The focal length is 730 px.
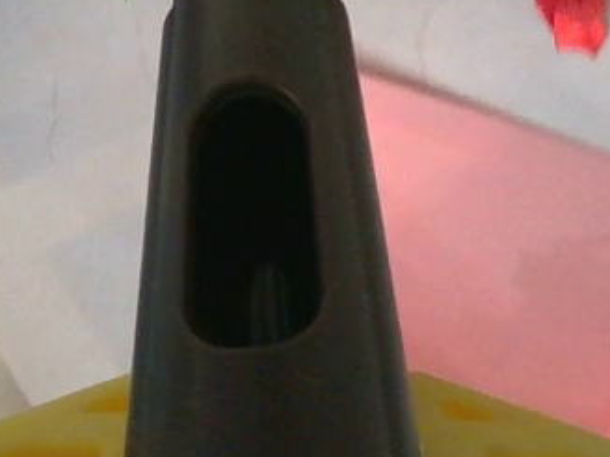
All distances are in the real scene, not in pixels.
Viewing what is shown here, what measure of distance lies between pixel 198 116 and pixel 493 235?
19.3cm

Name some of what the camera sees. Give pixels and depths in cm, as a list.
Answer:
- dark brush handle (259,236): 7.0 cm

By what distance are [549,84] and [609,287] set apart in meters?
0.066

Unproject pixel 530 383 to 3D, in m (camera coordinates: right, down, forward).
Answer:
(0.080, 0.054, 0.270)

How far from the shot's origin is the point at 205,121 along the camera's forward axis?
0.239 ft

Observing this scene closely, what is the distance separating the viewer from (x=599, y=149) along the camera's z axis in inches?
8.25

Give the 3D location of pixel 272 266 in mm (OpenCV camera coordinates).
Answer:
(-3, 3, 69)

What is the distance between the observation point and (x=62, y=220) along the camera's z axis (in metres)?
0.515

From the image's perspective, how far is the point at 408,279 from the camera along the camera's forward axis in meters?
0.290

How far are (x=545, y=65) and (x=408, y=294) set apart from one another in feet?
0.376

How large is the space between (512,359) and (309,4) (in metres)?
0.217

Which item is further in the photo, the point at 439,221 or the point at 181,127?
the point at 439,221

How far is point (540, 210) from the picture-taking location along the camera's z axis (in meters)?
0.233

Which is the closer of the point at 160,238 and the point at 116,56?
the point at 160,238

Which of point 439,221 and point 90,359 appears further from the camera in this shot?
point 90,359

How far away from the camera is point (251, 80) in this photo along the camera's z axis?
7.3 centimetres

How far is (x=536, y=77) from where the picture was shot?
21.3 centimetres

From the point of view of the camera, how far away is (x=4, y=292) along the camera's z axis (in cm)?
69.6
